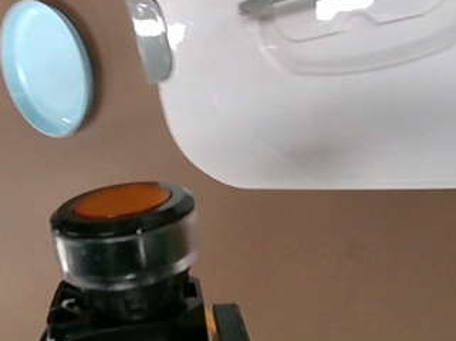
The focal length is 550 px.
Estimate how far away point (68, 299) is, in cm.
13.6
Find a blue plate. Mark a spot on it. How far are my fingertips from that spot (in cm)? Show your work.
Where the fingertips would meet: pixel (148, 330), depth: about 16.4 cm
Blue plate: pixel (44, 57), depth: about 74.4 cm
Forward = object depth - fingertip depth = 74.4 - 16.4 = 58.0 cm
Right of the fingertips: about -17.9 cm
Down from the fingertips: about -15.8 cm
Straight-line distance = sqrt(forward^2 + right^2 + down^2) = sqrt(58.0^2 + (-17.9)^2 + (-15.8)^2) = 62.7 cm
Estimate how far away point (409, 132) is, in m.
0.30
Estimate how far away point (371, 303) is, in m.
0.53
